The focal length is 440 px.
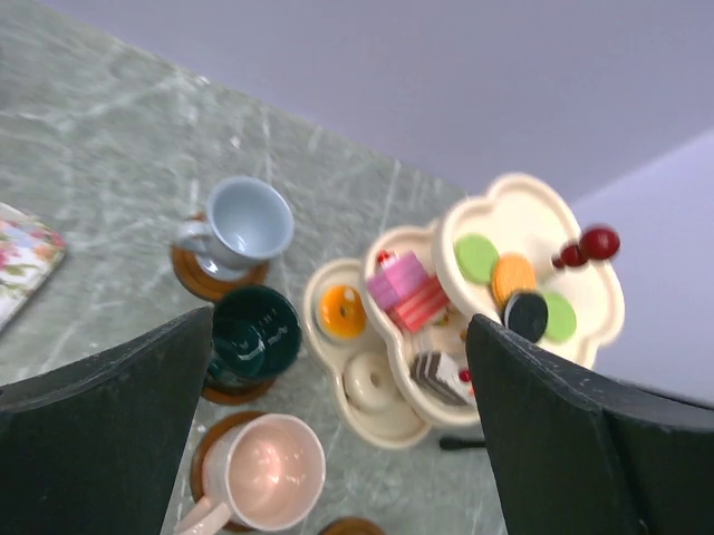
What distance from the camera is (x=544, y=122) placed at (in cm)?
67.9

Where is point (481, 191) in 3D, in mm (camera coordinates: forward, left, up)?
(828, -239, 150)

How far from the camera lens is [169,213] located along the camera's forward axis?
1.603 ft

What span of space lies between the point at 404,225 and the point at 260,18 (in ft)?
1.14

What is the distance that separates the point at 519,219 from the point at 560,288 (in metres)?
0.07

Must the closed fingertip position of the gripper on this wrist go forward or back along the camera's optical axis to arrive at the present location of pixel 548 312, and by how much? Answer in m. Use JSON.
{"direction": "forward", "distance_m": 0.208}

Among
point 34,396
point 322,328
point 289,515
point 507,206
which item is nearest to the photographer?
point 34,396

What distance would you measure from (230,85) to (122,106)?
0.516 feet

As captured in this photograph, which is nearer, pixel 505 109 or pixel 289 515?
pixel 289 515

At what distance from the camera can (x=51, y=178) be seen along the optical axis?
17.09 inches

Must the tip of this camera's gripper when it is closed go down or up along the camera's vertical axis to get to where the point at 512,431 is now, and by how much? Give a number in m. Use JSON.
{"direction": "down", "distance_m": 0.021}

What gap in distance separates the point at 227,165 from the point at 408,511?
1.565 ft

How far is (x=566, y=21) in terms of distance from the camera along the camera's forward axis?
535 millimetres

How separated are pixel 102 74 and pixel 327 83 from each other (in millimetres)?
280

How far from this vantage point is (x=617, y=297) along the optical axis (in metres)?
0.41

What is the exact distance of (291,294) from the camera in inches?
21.04

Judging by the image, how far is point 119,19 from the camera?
1.712 feet

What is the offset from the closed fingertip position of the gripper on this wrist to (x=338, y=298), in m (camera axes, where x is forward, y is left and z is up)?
(0.377, 0.015, -0.016)

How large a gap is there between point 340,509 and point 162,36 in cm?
60.3

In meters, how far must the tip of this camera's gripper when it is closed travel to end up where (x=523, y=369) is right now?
0.07

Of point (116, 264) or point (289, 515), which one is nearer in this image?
point (289, 515)

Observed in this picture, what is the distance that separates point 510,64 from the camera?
0.59 meters

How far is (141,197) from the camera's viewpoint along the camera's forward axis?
0.48m

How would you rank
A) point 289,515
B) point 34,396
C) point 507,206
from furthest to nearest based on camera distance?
1. point 507,206
2. point 289,515
3. point 34,396

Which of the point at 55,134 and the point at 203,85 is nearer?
the point at 55,134

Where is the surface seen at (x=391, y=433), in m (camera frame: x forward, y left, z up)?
(0.535, -0.043, -0.200)

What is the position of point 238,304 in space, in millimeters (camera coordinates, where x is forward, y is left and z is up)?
(417, 112, -33)
